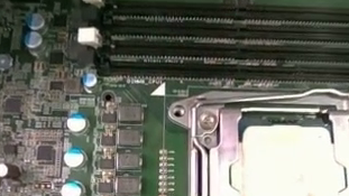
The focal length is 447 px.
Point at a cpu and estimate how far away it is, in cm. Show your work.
Position in the image: (288, 173)
Endpoints: (231, 177), (345, 177)
Size in the image = 345 − 231 = 114 px
Physical size ≈ 5.0 cm
Distance = focal length × physical size / size in the image = 447 × 5.0 / 114 = 19.6 cm
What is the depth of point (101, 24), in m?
0.204
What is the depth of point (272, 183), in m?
0.191
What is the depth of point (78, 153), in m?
0.190
